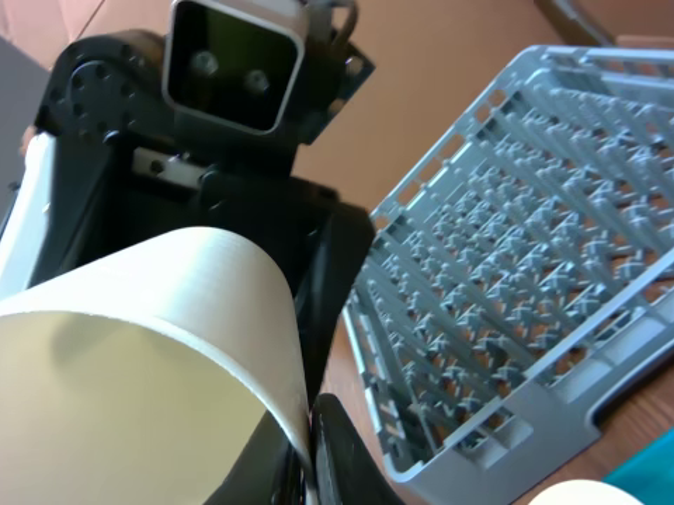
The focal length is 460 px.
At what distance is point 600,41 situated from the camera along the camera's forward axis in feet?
2.578

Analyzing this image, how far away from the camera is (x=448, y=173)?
80.3cm

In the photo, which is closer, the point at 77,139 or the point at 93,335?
the point at 93,335

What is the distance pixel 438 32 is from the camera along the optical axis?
2.784 feet

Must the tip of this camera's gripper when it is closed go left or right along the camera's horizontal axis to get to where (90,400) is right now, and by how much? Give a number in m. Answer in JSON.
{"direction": "left", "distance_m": 0.056}

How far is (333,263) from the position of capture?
0.163 metres

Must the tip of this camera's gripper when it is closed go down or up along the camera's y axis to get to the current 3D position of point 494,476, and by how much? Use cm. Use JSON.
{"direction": "down", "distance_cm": 17.5}

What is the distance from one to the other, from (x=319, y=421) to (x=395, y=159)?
876 millimetres

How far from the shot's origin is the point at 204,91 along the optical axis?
0.158 metres

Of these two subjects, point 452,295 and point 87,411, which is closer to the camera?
point 87,411

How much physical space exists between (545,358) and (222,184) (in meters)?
0.329

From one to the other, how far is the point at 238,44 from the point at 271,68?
1.3 cm

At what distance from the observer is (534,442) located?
422 millimetres

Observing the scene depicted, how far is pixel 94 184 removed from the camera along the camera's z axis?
15.1cm

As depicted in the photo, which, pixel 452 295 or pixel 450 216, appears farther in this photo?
pixel 450 216

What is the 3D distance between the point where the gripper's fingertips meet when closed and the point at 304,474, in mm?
21

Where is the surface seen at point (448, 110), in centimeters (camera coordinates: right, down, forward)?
(21.6, -27.9, 90.5)

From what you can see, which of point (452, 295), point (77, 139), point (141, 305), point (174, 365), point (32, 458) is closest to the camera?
point (141, 305)

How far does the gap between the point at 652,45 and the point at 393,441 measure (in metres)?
0.669

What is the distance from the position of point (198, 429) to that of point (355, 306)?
633 millimetres

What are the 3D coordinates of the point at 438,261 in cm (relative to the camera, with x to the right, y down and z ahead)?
(15.8, 1.4, 72.6)

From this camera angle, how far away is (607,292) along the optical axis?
19.22 inches

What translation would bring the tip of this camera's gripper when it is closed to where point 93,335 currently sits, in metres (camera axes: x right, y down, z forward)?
(-0.057, -0.013, 0.020)

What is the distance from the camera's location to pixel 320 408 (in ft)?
0.273

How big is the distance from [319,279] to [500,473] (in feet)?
1.227

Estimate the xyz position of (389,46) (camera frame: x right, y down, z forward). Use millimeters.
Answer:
(95, -378, 841)

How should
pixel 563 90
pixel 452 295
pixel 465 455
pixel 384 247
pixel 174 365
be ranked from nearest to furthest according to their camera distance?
pixel 174 365, pixel 465 455, pixel 452 295, pixel 563 90, pixel 384 247
